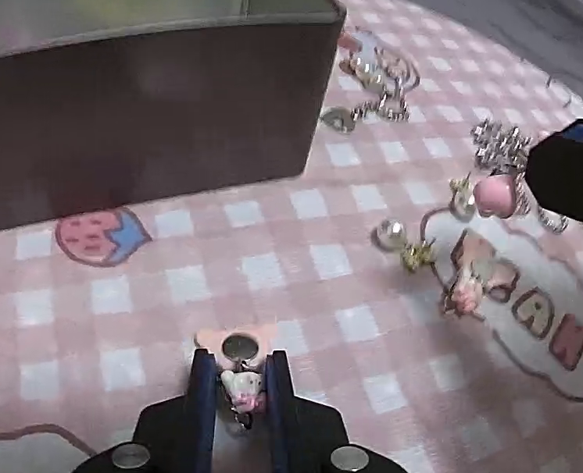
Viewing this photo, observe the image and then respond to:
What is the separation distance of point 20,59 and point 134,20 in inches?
4.28

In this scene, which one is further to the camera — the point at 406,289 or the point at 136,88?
the point at 406,289

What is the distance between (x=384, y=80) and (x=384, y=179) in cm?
7.4

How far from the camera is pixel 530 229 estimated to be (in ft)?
0.630

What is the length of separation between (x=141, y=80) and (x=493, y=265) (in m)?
0.140

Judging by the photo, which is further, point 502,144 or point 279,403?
point 502,144

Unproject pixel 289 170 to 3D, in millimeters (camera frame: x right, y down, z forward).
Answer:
(-1, -24, 177)

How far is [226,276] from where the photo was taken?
0.150 m

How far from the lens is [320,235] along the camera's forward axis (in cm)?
16.7

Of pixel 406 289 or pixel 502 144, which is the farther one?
pixel 502 144

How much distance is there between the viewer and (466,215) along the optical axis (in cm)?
18.8

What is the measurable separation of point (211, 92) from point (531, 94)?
22.6cm

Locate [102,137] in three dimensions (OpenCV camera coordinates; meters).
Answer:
(-0.055, -0.029, 0.132)

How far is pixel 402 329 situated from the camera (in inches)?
5.92

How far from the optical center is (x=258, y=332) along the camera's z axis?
135 millimetres

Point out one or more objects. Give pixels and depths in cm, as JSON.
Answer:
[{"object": "pink checked tabletop", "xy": [80, 327], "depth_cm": 12.9}, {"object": "small pink-and-white charm", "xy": [241, 386], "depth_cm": 12.3}]

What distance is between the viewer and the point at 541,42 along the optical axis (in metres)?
0.816

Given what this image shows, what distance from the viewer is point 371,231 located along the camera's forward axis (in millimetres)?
172
